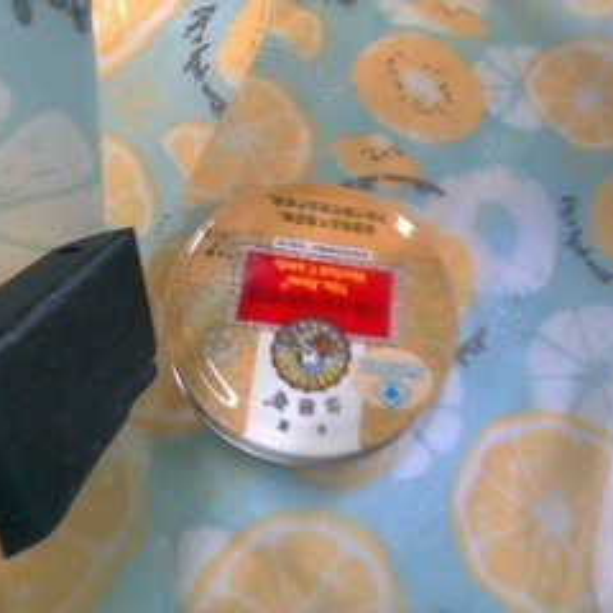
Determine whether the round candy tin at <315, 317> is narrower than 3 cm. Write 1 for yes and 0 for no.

0

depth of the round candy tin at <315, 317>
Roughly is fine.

0.13 m.

